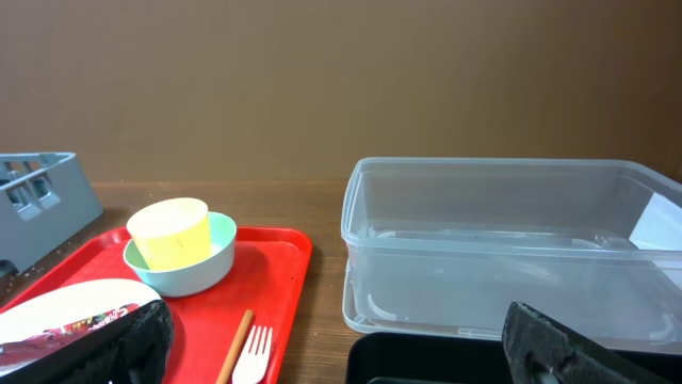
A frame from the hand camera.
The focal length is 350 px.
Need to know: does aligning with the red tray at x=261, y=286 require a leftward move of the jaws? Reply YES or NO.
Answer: YES
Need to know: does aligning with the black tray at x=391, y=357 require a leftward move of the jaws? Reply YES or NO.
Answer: NO
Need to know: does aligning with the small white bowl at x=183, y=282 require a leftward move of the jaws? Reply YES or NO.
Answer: YES
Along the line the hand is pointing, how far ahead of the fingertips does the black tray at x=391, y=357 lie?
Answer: Roughly 11.9 centimetres.
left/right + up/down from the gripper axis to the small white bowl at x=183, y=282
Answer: The gripper should go 15.7 centimetres left and 15.7 centimetres down.
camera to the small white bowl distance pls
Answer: It's about 34.7 centimetres away.
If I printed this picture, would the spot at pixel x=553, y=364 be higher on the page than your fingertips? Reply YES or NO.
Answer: NO.
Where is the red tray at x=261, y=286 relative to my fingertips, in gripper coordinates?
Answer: The TCP reaches the red tray at x=261, y=286 after a tool-frame translation of 8.5 centimetres left, 18.2 centimetres down and 22.9 centimetres forward.
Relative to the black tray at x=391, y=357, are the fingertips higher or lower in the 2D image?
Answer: In the 2D image, the fingertips appear higher than the black tray at x=391, y=357.
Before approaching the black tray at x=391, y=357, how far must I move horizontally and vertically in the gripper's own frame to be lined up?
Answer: In the gripper's own frame, pointing the fingers straight at the black tray at x=391, y=357 calls for a shift of 4.1 centimetres right and 15.8 centimetres down.
